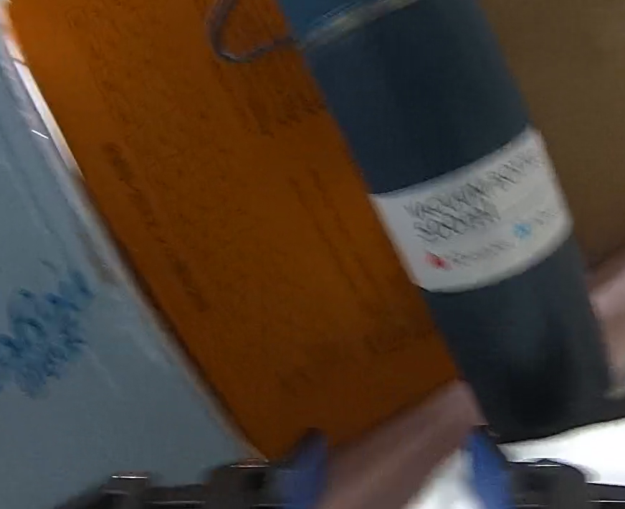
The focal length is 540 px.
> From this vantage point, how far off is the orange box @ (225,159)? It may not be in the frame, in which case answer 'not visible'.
~21.9 cm
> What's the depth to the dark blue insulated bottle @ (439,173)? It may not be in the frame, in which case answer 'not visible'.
~16.0 cm
